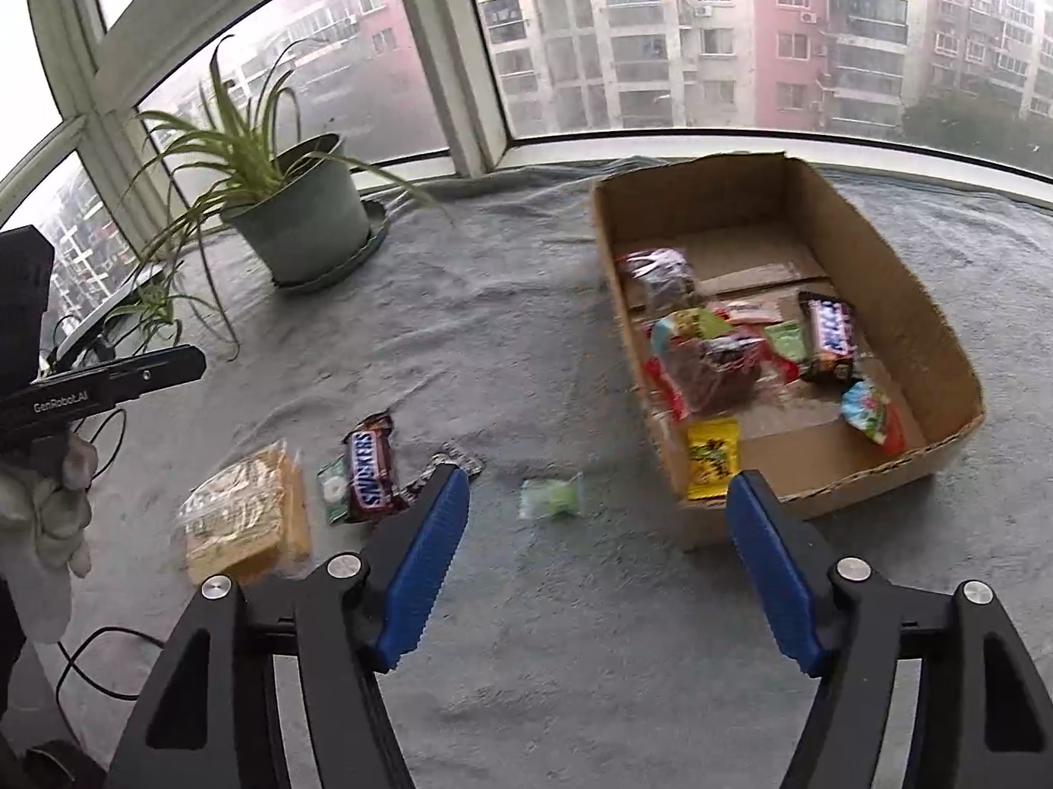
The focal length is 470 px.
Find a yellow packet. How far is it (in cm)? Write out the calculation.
Position in the image: (713, 456)
Endpoints: (688, 458), (739, 458)
Size in the image = 739 - 688 = 51 px
Physical size ~ 2.6 cm
Depth = focal length * physical size / size in the image = 470 * 2.6 / 51 = 24.0 cm
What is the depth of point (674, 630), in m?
0.186
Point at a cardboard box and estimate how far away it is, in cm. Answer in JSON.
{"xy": [933, 331], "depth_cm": 20.7}
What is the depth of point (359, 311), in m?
0.371
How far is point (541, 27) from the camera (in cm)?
38.0
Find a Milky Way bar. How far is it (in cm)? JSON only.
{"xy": [830, 338], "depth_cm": 24.6}
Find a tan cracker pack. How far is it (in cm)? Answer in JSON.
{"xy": [246, 520], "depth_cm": 20.8}
